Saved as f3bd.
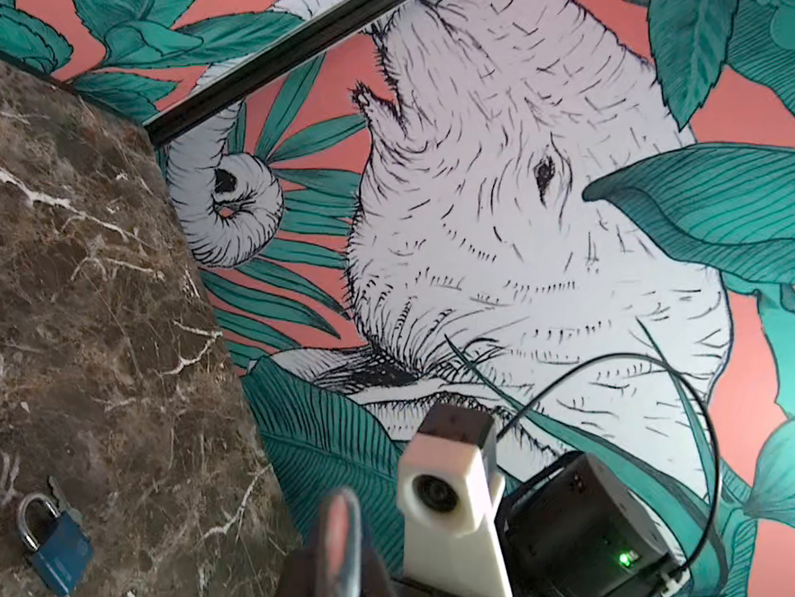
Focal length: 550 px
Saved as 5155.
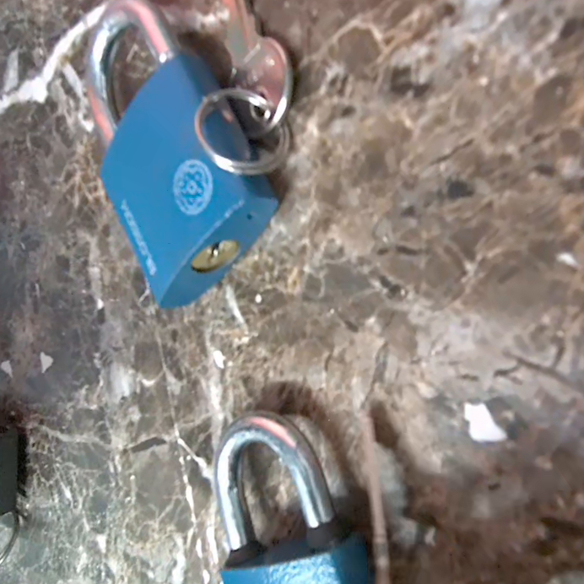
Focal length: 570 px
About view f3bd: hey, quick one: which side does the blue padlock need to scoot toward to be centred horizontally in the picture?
Right.
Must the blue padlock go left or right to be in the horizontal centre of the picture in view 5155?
Right.
